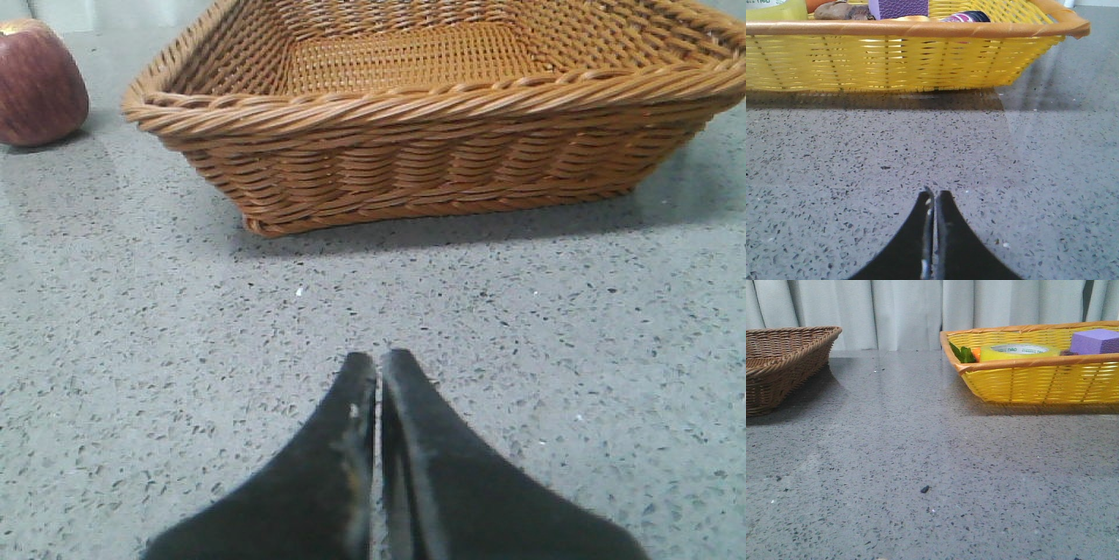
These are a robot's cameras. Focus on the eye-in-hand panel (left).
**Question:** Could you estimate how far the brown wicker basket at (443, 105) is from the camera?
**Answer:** 188 mm

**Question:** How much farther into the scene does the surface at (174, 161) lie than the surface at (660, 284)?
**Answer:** 119 mm

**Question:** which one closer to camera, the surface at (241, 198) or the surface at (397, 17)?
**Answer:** The surface at (241, 198)

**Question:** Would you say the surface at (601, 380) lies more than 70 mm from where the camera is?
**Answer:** Yes

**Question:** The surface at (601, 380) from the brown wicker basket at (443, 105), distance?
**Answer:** 98 mm

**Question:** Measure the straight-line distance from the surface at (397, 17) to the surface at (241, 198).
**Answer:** 295 mm

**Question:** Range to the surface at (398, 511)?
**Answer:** 77 mm

